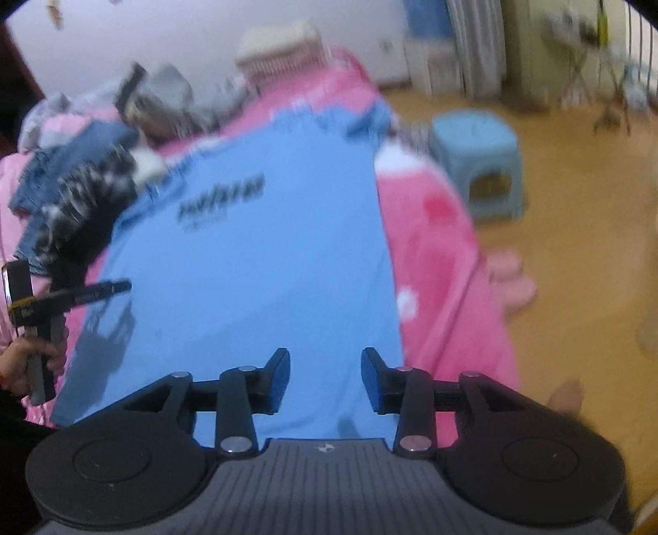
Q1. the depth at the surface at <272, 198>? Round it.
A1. ~38 centimetres

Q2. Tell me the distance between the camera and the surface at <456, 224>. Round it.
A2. ~30 centimetres

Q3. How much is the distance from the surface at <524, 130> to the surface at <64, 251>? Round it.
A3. ~168 centimetres

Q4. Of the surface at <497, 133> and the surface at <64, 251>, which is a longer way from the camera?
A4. the surface at <497, 133>

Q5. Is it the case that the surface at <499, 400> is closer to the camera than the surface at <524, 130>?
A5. yes

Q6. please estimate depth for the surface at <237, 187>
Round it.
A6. ~42 centimetres

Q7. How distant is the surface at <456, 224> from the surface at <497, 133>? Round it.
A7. ~66 centimetres

